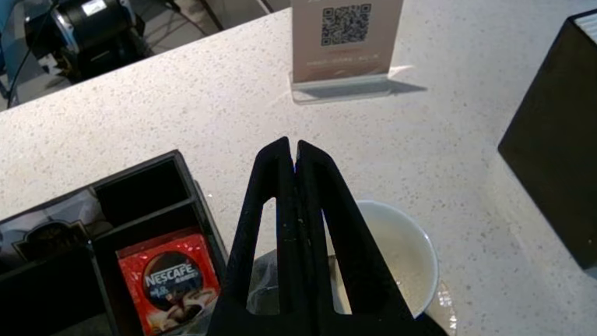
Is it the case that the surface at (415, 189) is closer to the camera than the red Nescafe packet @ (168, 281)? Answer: no
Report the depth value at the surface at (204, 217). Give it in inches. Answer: about 13.9 in
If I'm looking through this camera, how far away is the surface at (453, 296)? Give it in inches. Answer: about 16.3 in
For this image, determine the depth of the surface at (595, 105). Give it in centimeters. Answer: about 36.8 cm
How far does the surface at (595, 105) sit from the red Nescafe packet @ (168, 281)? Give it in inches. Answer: about 12.7 in
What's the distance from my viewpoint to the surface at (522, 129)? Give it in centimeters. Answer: about 44.9 cm
